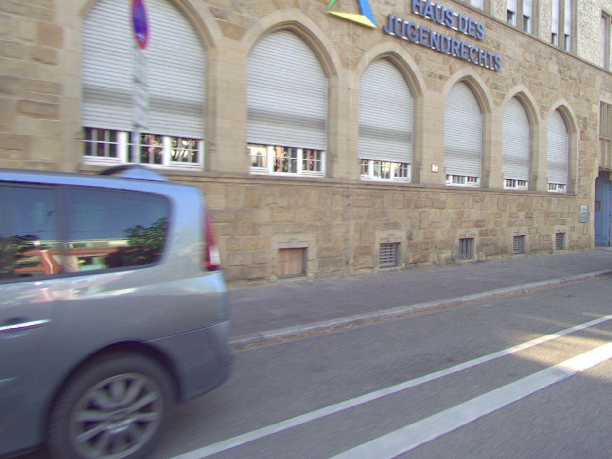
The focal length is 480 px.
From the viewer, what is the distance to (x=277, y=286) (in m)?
8.64

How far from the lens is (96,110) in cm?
728

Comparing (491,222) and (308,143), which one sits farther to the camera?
(491,222)

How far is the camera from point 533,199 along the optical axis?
14.3 m

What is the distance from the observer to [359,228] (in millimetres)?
10125

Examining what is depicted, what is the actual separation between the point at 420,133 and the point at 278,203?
4354mm

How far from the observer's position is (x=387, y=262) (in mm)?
10865

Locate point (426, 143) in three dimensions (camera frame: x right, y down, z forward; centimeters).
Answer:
(288, -196, 1128)

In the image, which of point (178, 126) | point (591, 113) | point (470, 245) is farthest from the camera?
point (591, 113)

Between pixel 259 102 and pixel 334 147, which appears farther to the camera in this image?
pixel 334 147

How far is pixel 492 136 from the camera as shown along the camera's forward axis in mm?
12935

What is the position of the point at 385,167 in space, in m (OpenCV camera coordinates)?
(1.82, -1.35, 10.91)

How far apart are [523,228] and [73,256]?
13.7 m

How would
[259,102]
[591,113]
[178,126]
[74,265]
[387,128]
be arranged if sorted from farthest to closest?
[591,113] > [387,128] > [259,102] > [178,126] > [74,265]

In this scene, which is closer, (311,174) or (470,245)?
(311,174)

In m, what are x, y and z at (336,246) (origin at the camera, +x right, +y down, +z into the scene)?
(0.62, 0.32, 9.74)

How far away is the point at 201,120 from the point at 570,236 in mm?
13332

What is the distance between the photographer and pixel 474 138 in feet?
42.2

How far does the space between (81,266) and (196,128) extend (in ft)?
18.7

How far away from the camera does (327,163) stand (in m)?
9.83

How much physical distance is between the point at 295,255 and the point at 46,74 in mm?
4990

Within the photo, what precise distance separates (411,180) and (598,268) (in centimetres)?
522

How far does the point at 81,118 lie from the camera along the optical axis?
7.10 m
